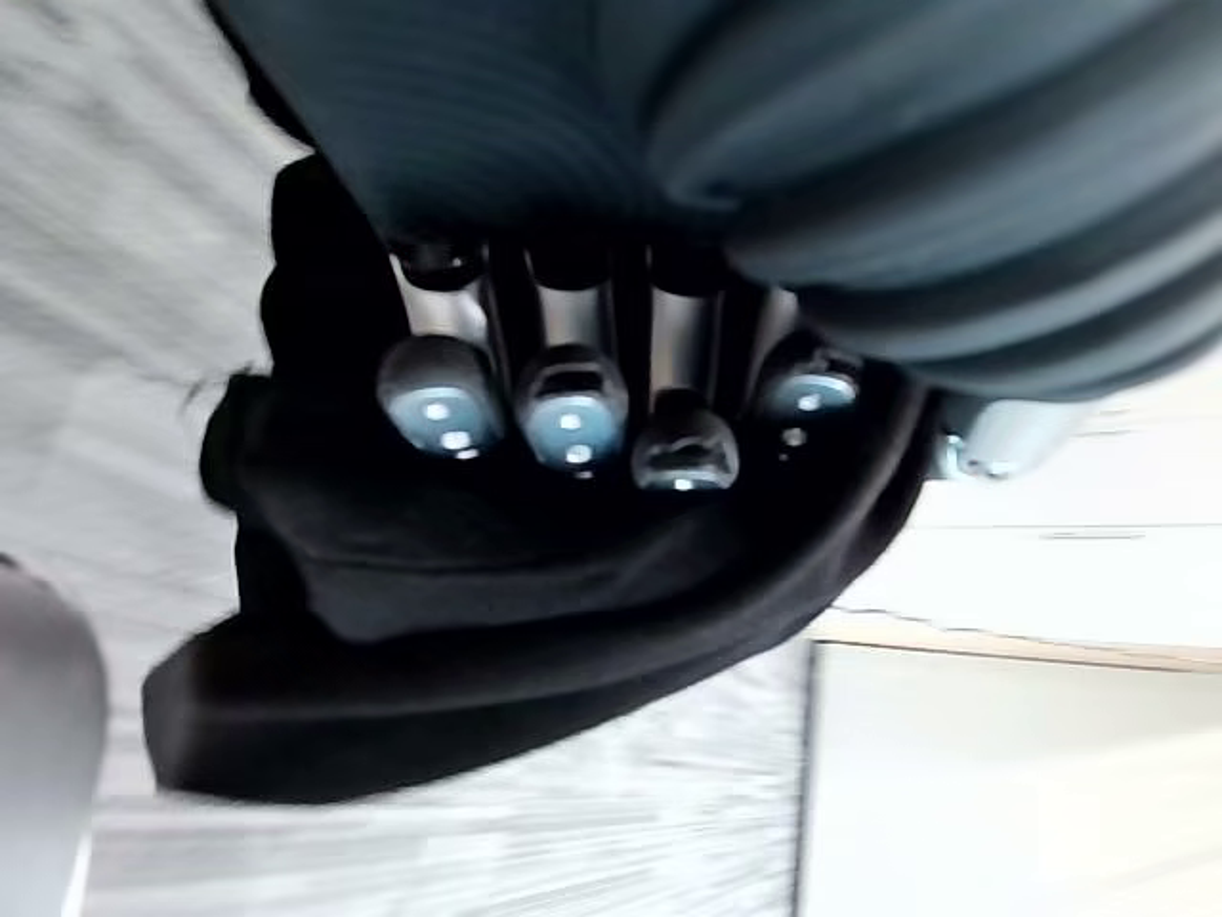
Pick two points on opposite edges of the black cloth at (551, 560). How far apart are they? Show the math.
Physical size ≈ 9.8 cm
Edge pixels: (201, 462), (798, 630)
Apparent size = √((798 − 201)² + (630 − 462)²) = 620 px
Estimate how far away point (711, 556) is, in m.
0.09
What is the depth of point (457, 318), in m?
0.08
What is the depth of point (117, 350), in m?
0.20
